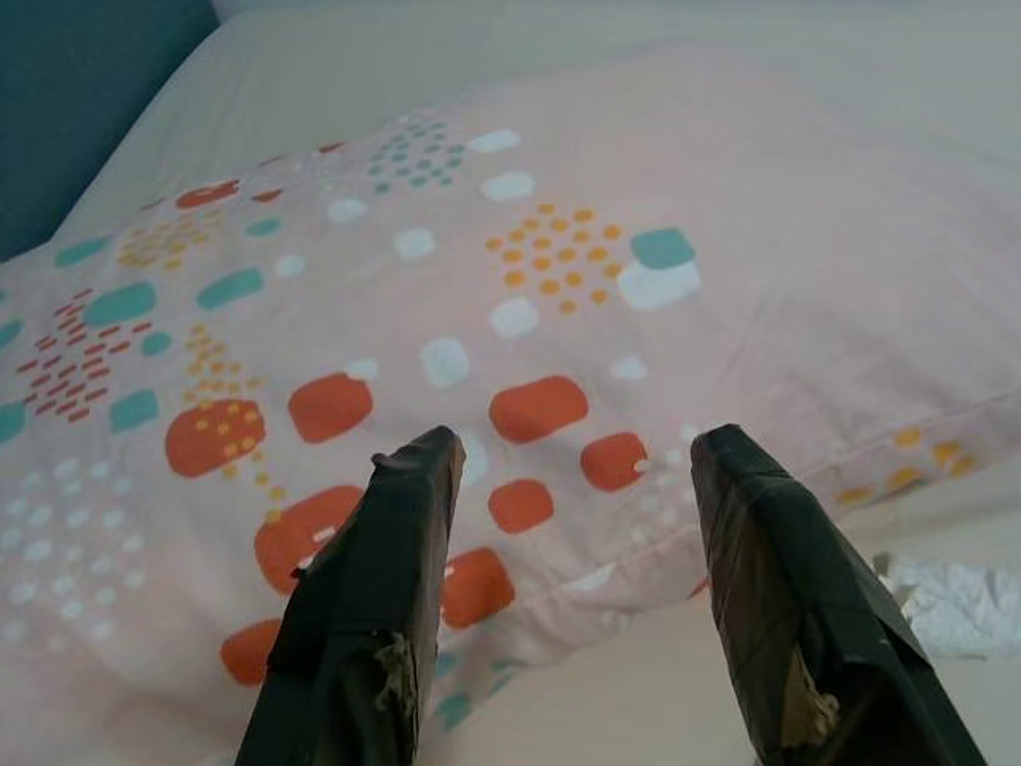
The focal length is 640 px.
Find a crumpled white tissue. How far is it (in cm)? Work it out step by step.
Location: (945, 596)
Edges: (948, 656), (952, 564)
Apparent size = sqrt((952 - 948)**2 + (656 - 564)**2) = 92 px
Actual size ~ 4.3 cm
Depth = focal length * actual size / apparent size = 640 * 4.3 / 92 = 29.9 cm
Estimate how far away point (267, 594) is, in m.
0.216
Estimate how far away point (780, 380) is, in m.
0.252
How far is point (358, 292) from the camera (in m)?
0.261
